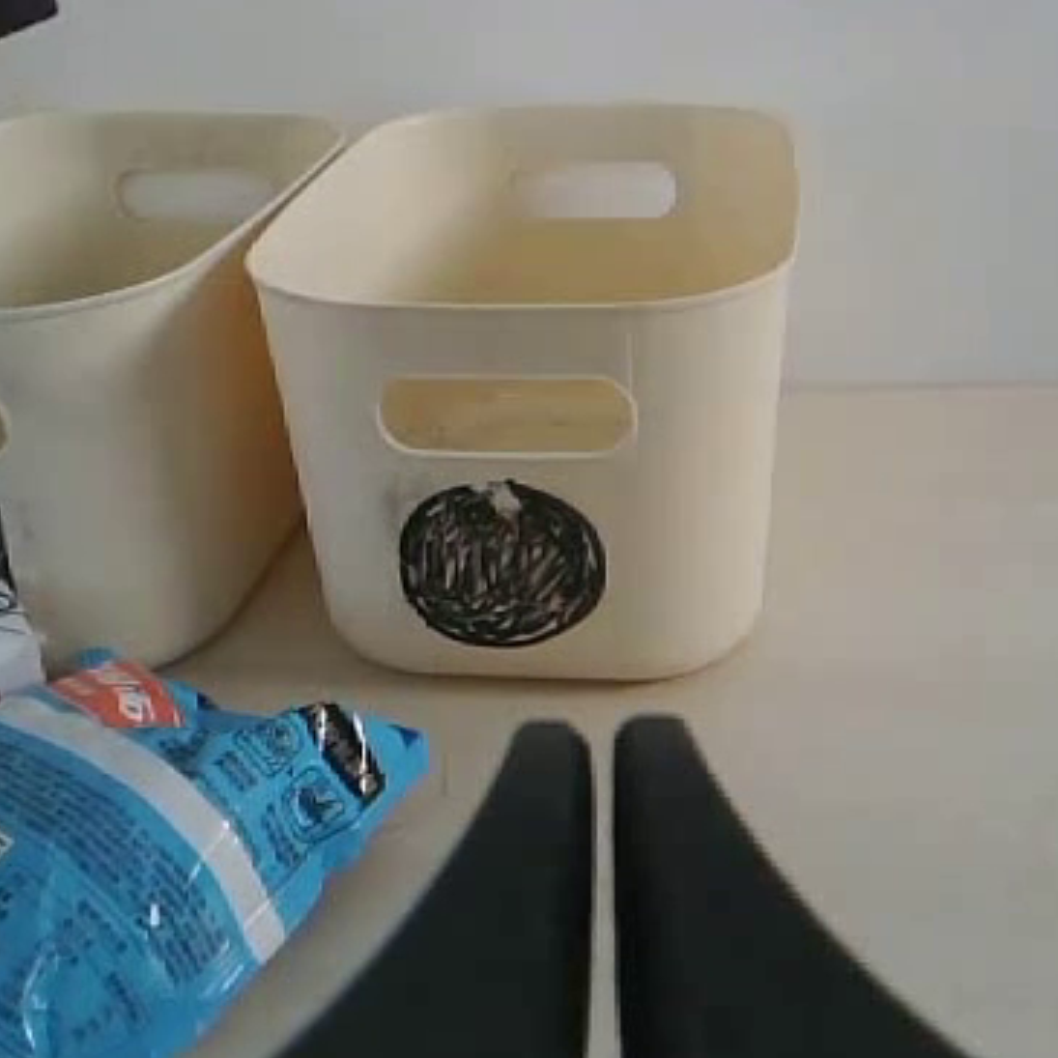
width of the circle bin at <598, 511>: 15.6 centimeters.
